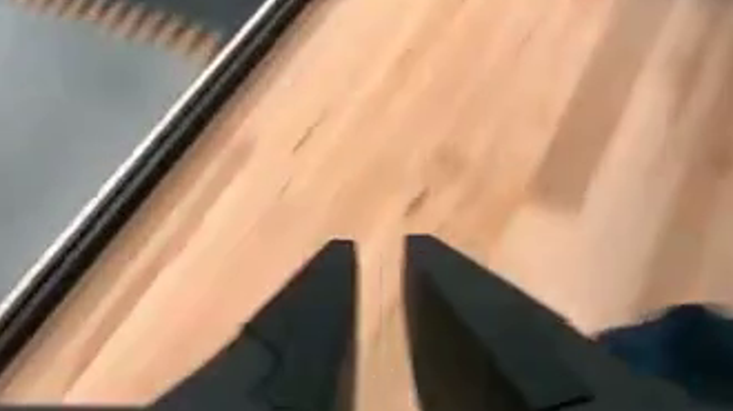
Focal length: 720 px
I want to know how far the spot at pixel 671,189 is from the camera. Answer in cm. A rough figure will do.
59

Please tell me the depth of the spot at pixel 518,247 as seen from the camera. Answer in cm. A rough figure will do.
57

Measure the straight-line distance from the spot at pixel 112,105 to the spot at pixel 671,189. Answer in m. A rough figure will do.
1.52

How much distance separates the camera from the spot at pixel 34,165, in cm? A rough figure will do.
169

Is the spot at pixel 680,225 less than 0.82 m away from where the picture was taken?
Yes

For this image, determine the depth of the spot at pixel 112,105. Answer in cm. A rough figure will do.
179

